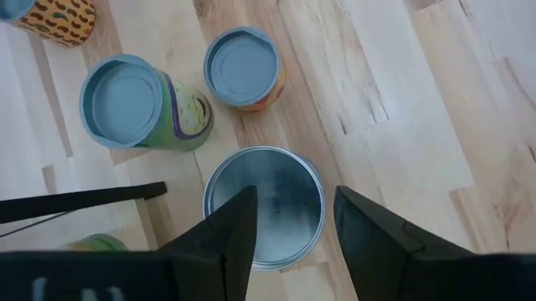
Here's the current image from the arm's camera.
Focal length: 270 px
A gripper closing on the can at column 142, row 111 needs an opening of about 5.7 cm.
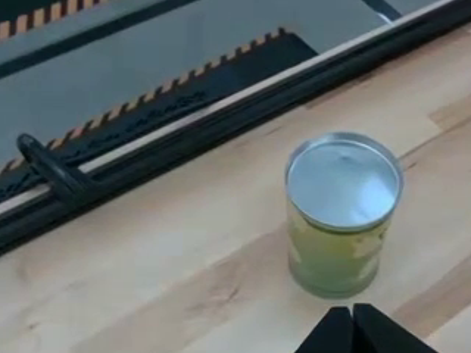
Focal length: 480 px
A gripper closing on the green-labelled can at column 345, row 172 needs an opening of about 5.7 cm.
